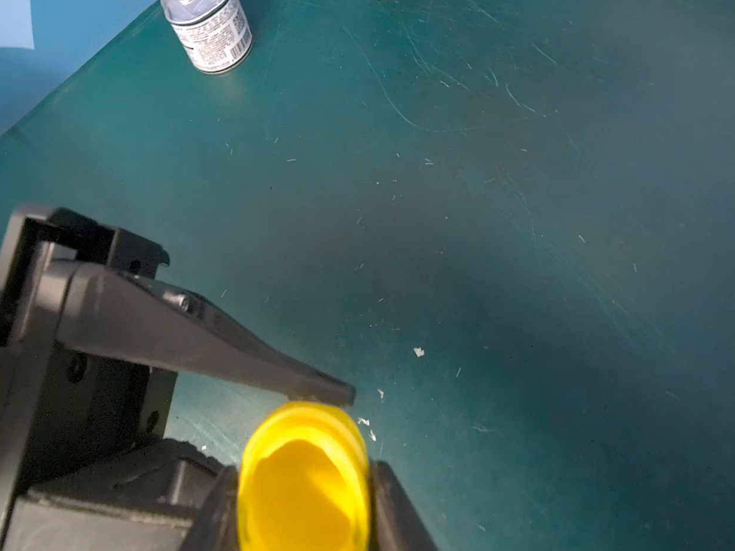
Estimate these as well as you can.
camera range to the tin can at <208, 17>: 352 mm
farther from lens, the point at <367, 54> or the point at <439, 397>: the point at <367, 54>
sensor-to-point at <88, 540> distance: 95 mm
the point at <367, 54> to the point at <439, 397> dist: 302 mm
